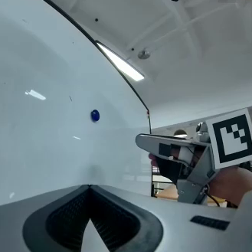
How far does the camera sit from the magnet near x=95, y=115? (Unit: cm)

28.2 centimeters

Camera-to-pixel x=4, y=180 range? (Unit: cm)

8.5 centimeters

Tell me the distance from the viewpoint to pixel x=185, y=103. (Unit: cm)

283.9 centimeters

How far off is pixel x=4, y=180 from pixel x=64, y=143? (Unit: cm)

11.8 centimeters

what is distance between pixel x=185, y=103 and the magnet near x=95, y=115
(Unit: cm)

304.0 centimeters

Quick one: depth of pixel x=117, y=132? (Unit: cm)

39.6 centimeters

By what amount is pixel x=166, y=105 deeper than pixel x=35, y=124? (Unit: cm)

299.6 centimeters

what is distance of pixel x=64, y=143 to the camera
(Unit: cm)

19.0 centimeters

